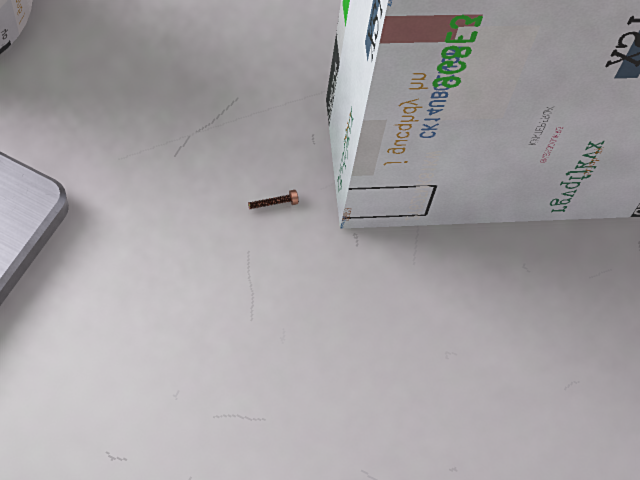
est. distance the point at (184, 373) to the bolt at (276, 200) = 75 mm
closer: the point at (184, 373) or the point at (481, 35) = The point at (481, 35)
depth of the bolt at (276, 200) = 424 mm
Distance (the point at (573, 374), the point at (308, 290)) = 100 mm
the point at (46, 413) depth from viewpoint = 382 mm
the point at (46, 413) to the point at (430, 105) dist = 165 mm
